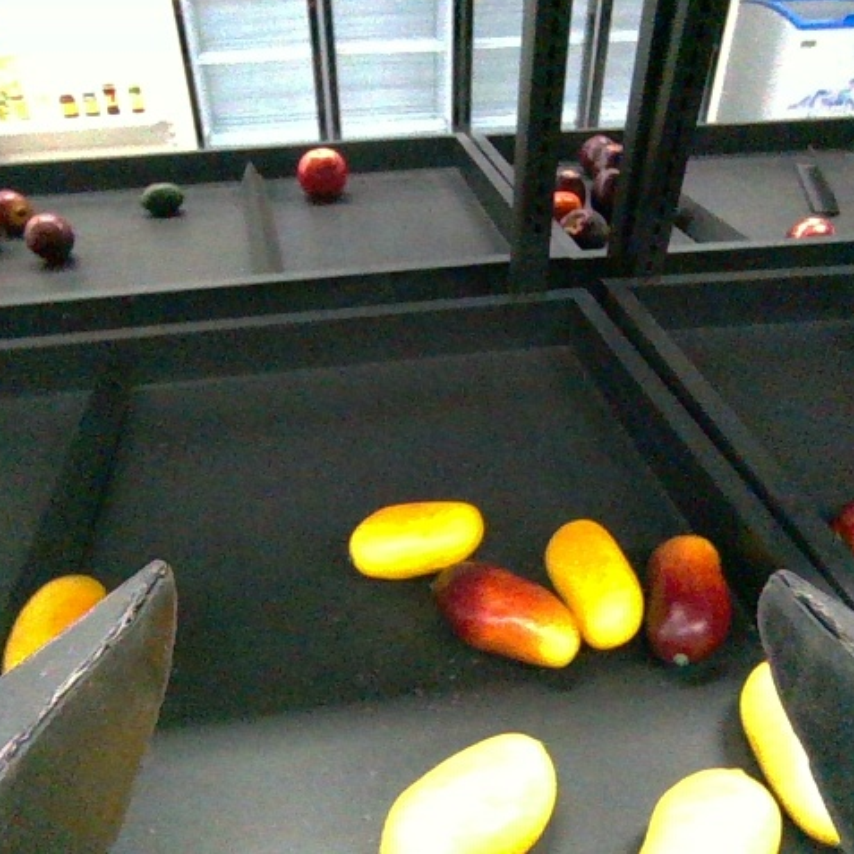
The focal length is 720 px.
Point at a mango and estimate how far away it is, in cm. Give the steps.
Pixel: (486, 801)
Edge pixels: (401, 793), (555, 793)
Span in the image = 555 - 401 = 154 px
True span: about 9.4 cm
Depth = focal length * true span / span in the image = 720 * 9.4 / 154 = 43.9 cm
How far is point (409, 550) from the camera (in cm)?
59.8
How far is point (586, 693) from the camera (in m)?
0.532
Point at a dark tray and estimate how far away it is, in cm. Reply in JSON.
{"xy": [323, 684], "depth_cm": 54.3}
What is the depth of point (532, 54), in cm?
80.3
